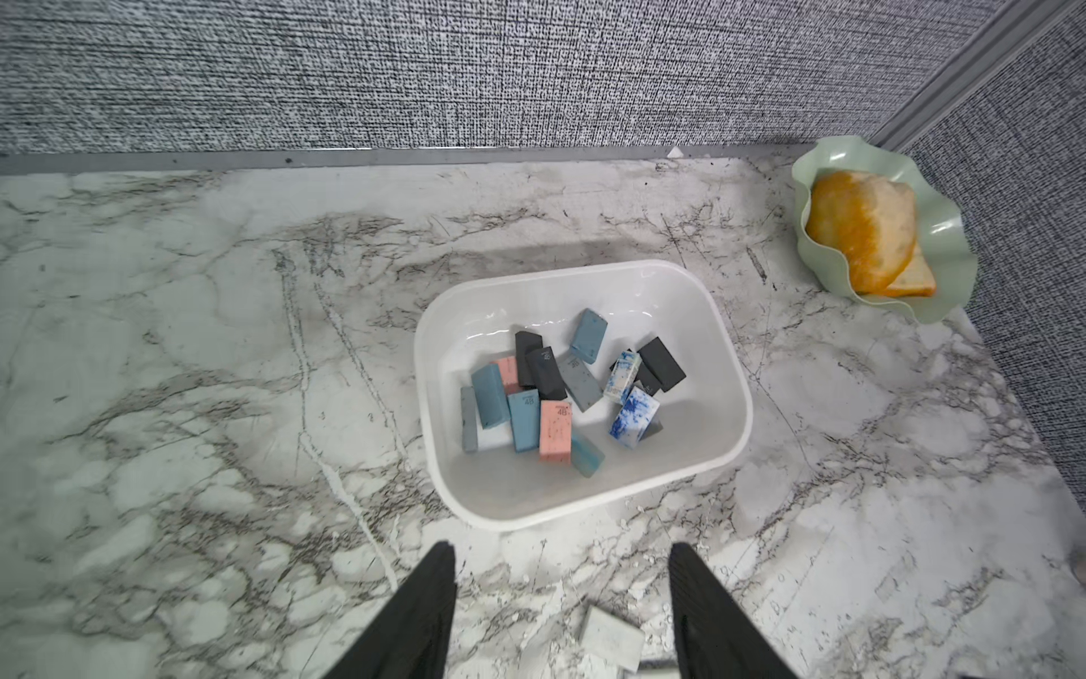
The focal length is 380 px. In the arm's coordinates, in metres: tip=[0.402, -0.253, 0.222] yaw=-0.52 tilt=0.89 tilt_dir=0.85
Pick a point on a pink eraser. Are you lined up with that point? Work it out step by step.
Pink eraser: pixel (556, 413)
Going straight down, the gripper lands at: (497, 536)
Gap right in the image ≈ 0.043 m
Gap up in the image ≈ 0.078 m
Image right, in the arm's axes = (cos(yaw), sin(yaw)) = (cos(-0.52), sin(-0.52)) = (0.868, -0.497)
Image up, in the arm's axes = (-sin(yaw), cos(yaw)) = (0.497, 0.868)
Move = gap right · image right + gap up · image up = 0.043 · (0.868, -0.497) + 0.078 · (0.497, 0.868) = (0.076, 0.046) m
Goal = tip + move = (0.402, -0.253) + (0.076, 0.046) = (0.478, -0.207) m
Distance to move = √(0.076² + 0.046²) = 0.089 m
Lined up (within 0.02 m)? 0.089 ≥ 0.02, so no
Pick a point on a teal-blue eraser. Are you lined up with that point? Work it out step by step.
Teal-blue eraser: pixel (526, 399)
Going straight down, the gripper lands at: (497, 536)
Gap right in the image ≈ 0.021 m
Gap up in the image ≈ 0.089 m
Image right, in the arm's axes = (cos(yaw), sin(yaw)) = (cos(-0.52), sin(-0.52)) = (0.868, -0.497)
Image up, in the arm's axes = (-sin(yaw), cos(yaw)) = (0.497, 0.868)
Move = gap right · image right + gap up · image up = 0.021 · (0.868, -0.497) + 0.089 · (0.497, 0.868) = (0.062, 0.067) m
Goal = tip + move = (0.402, -0.253) + (0.062, 0.067) = (0.464, -0.186) m
Distance to move = √(0.062² + 0.067²) = 0.091 m
Lined up (within 0.02 m)? 0.091 ≥ 0.02, so no
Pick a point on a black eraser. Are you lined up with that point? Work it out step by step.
Black eraser: pixel (658, 359)
Going straight down, the gripper lands at: (497, 536)
Gap right in the image ≈ 0.142 m
Gap up in the image ≈ 0.133 m
Image right, in the arm's axes = (cos(yaw), sin(yaw)) = (cos(-0.52), sin(-0.52)) = (0.868, -0.497)
Image up, in the arm's axes = (-sin(yaw), cos(yaw)) = (0.497, 0.868)
Move = gap right · image right + gap up · image up = 0.142 · (0.868, -0.497) + 0.133 · (0.497, 0.868) = (0.189, 0.045) m
Goal = tip + move = (0.402, -0.253) + (0.189, 0.045) = (0.591, -0.208) m
Distance to move = √(0.189² + 0.045²) = 0.194 m
Lined up (within 0.02 m)? 0.194 ≥ 0.02, so no
